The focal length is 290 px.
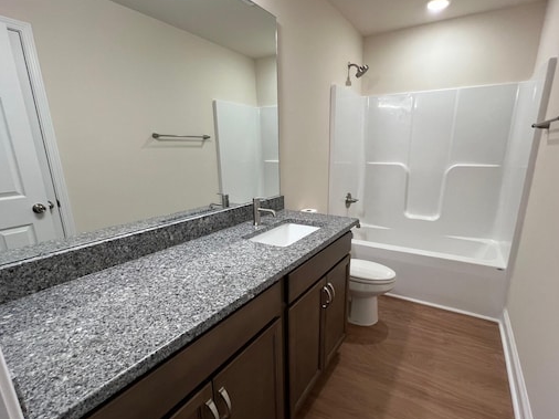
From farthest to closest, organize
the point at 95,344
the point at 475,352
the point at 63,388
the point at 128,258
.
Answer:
the point at 475,352 > the point at 128,258 > the point at 95,344 > the point at 63,388

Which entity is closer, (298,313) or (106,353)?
(106,353)

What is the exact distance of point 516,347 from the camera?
1621 millimetres

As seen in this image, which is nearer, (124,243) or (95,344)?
(95,344)

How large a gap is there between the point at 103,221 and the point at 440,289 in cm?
234

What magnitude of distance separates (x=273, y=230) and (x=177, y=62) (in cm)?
92

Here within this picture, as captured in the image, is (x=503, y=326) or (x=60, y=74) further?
(x=503, y=326)

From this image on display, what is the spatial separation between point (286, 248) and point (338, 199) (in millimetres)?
1620

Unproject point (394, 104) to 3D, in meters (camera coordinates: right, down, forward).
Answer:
(1.18, -1.05, 2.95)

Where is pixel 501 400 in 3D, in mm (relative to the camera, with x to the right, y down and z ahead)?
(1179, 1017, 1443)

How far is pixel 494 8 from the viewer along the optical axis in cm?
235

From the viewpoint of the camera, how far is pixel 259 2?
1664mm

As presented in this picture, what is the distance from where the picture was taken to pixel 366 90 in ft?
10.1

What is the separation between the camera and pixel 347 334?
1.98 meters

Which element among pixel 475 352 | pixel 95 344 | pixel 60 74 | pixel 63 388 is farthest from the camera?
pixel 475 352

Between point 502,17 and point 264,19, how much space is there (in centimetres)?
211

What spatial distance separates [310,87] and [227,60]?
78 centimetres

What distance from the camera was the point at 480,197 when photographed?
267 cm

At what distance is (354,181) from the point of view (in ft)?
10.1

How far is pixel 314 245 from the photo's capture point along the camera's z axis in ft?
4.16

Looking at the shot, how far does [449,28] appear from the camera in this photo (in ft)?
8.47

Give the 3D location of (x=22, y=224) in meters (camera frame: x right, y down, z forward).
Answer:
(-0.78, 0.05, 0.96)

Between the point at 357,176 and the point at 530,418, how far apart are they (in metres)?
2.34
